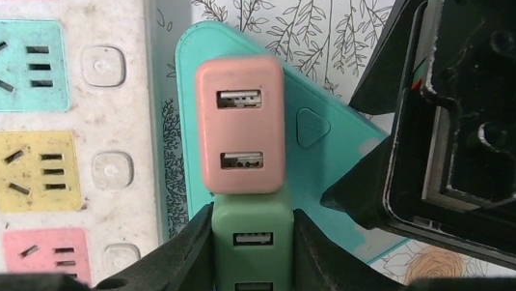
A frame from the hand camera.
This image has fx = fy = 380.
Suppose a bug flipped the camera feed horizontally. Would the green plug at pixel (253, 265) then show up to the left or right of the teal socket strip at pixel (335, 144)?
right
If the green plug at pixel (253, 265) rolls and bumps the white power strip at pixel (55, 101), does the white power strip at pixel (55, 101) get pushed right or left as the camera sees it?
left
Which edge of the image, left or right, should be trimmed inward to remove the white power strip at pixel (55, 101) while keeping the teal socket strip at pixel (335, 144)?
left
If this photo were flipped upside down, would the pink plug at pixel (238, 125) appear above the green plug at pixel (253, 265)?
no
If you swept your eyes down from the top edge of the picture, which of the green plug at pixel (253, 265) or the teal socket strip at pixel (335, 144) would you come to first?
the teal socket strip
